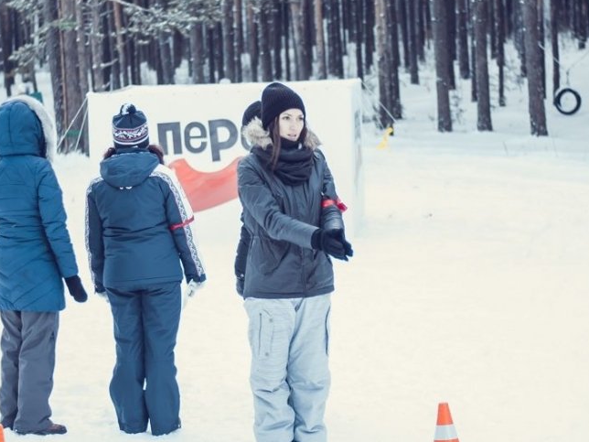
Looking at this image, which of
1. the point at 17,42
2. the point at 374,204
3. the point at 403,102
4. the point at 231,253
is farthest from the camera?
the point at 17,42

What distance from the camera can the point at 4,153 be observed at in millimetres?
6676

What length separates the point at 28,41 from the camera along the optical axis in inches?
2312

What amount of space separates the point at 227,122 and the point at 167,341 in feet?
25.3

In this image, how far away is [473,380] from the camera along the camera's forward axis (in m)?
7.85

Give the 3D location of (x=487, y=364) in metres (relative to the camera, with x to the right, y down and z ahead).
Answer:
(1.30, 0.97, 8.28)

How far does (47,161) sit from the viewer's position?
267 inches

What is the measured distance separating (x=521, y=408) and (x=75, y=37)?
2086 cm

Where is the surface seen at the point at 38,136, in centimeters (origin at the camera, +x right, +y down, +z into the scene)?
(-141, -46, 676)

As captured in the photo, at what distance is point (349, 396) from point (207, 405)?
89 cm

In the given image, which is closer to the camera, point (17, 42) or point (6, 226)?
point (6, 226)

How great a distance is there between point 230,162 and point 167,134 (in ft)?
2.64

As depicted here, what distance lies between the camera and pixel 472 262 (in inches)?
496

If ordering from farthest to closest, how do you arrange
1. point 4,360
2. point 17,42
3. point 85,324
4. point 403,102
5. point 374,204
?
point 17,42 → point 403,102 → point 374,204 → point 85,324 → point 4,360

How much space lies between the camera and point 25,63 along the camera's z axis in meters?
28.0

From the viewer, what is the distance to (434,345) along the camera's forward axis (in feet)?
29.3

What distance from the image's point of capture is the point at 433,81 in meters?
44.4

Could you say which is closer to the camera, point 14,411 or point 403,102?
point 14,411

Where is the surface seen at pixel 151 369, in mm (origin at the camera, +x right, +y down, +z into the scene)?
(-771, 798, 6599)

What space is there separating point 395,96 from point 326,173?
3021 centimetres

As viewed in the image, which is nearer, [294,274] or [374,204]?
[294,274]

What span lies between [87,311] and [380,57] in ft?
70.5

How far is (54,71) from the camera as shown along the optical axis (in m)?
29.7
